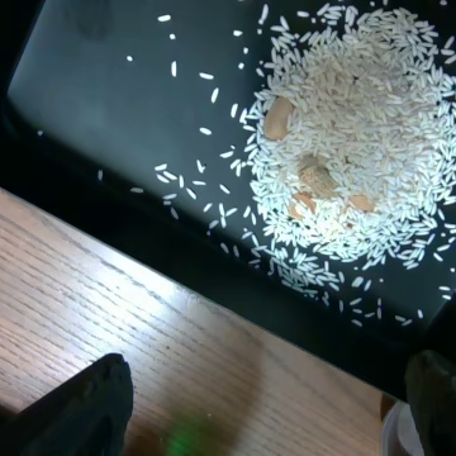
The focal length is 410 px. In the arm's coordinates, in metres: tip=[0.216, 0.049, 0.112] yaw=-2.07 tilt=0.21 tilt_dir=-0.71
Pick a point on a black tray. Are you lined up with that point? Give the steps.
Black tray: pixel (65, 126)
Spot straight below the gripper: (254, 235)
Error right in the image ≈ -0.090 m
Error up in the image ≈ 0.055 m
Image right, in the arm's axes = (cos(yaw), sin(yaw)) = (cos(-2.07), sin(-2.07)) = (-0.479, -0.878)
Image up, in the arm's axes = (-sin(yaw), cos(yaw)) = (0.878, -0.479)
Move = error right × image right + error up × image up = -0.090 × (-0.479, -0.878) + 0.055 × (0.878, -0.479) = (0.091, 0.053) m
Goal = tip + move = (0.216, 0.049) + (0.091, 0.053) = (0.307, 0.102) m
Distance to move = √(0.091² + 0.053²) = 0.105 m
Lined up (within 0.02 m)? 0.105 ≥ 0.02, so no
